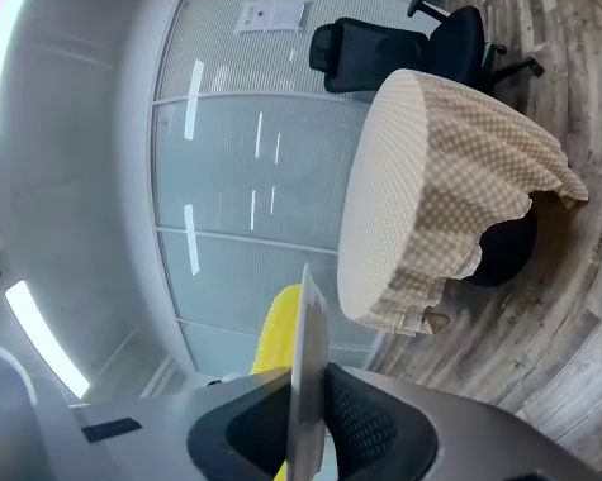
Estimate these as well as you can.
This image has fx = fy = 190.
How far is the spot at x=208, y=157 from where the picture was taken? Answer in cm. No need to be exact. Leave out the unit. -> 138
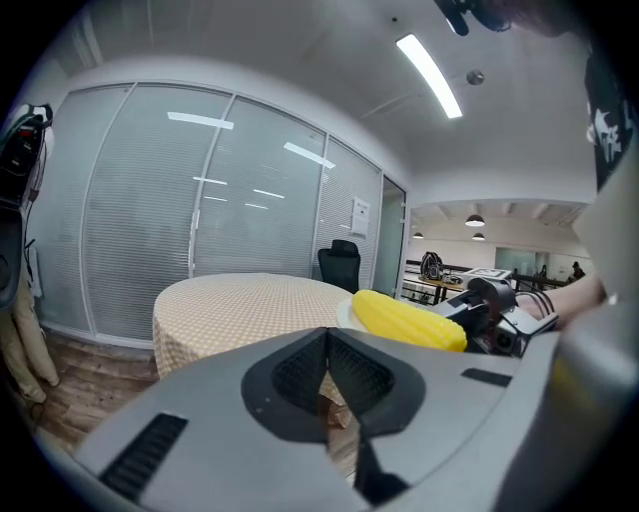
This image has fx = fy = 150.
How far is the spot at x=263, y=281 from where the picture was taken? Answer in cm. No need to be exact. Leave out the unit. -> 94
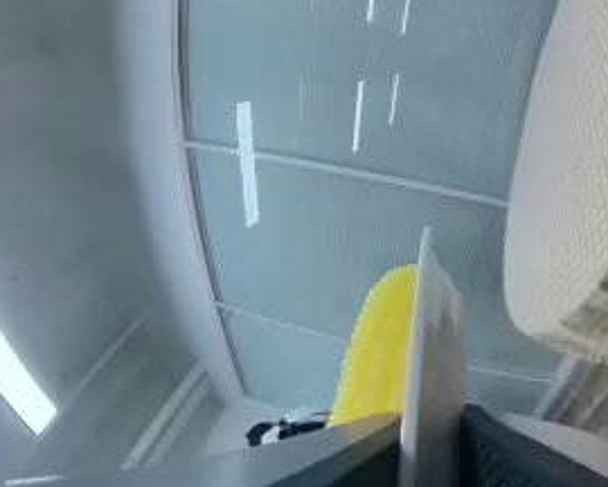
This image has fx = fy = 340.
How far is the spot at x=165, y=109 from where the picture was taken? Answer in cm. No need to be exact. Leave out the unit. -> 186
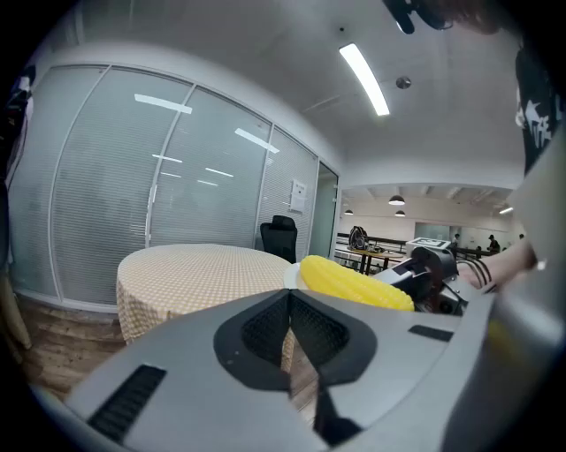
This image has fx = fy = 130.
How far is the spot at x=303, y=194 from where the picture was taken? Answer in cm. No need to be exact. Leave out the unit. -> 210
